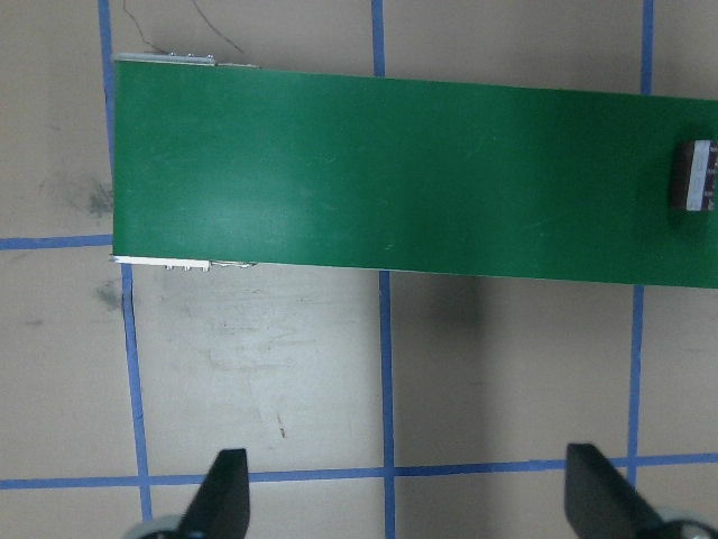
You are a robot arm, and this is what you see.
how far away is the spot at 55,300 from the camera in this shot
The depth is 48.7 cm.
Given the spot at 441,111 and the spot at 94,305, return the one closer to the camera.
The spot at 441,111 is nearer.
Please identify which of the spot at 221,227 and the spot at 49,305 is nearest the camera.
It's the spot at 221,227.
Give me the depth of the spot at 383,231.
Depth: 41.4 cm.
